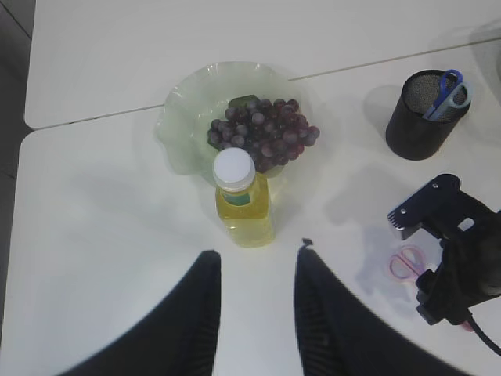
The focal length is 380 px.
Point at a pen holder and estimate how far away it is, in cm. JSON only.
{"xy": [415, 137], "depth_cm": 51.6}
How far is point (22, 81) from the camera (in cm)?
134.7
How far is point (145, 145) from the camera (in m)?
0.632
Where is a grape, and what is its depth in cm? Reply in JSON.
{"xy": [290, 136], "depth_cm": 49.3}
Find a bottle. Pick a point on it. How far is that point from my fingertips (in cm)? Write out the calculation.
Where the fingertips would meet: pixel (259, 289), depth ≈ 12.0 cm
Bottle: pixel (243, 193), depth ≈ 39.0 cm
Ahead = object depth - fingertip depth = 39.0 - 12.0 = 27.0 cm
Right of the fingertips ≈ -1.1 cm
Down from the fingertips ≈ -1.7 cm
Distance = √(ahead² + right² + down²) = √(27.0² + (-1.1)² + (-1.7)²) = 27.1 cm
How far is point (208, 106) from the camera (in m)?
0.633
